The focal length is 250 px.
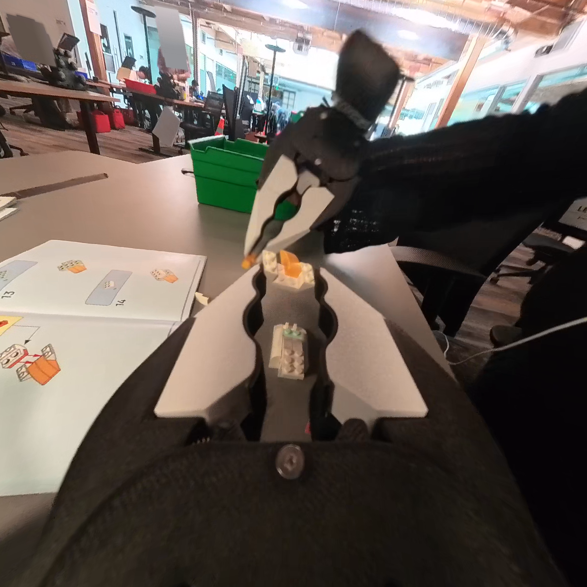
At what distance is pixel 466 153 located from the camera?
0.989ft

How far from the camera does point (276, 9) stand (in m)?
4.436

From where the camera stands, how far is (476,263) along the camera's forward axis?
27.04 inches

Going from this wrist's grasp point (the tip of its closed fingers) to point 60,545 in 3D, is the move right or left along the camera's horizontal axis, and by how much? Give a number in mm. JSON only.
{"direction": "left", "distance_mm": 41}

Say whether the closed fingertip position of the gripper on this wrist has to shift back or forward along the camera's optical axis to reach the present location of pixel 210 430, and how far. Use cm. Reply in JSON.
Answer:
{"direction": "back", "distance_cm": 8.8}

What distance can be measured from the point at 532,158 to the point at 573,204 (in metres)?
0.557

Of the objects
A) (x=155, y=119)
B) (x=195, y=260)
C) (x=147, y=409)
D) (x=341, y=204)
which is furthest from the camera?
(x=155, y=119)

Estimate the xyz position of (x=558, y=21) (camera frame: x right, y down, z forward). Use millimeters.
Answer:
(4323, -4438, 4014)

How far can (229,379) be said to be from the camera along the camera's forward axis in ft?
0.232

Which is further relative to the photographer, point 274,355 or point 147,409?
point 274,355

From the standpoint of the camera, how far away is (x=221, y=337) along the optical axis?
8.6 cm

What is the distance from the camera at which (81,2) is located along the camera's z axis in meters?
4.513

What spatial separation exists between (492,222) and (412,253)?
334mm

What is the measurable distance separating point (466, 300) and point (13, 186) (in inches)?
39.57

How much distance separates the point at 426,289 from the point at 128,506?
666 millimetres

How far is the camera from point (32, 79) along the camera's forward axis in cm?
230.6

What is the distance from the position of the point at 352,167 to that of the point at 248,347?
0.220m

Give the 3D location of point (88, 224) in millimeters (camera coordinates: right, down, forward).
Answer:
(-277, -93, 332)

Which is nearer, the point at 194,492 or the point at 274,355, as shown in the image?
the point at 194,492

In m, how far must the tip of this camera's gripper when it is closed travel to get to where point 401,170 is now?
0.253

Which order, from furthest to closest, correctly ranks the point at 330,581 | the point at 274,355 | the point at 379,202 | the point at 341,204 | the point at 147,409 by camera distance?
1. the point at 379,202
2. the point at 341,204
3. the point at 274,355
4. the point at 147,409
5. the point at 330,581

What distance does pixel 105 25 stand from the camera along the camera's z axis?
15.574 feet

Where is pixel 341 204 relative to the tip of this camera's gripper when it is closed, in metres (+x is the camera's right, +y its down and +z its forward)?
(0.047, -0.073, 0.091)

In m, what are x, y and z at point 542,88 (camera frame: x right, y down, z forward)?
(4.430, -3.646, 4.387)

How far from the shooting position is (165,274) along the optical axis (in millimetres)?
272

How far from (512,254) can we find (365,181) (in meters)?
3.810

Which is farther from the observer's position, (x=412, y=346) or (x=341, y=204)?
(x=341, y=204)
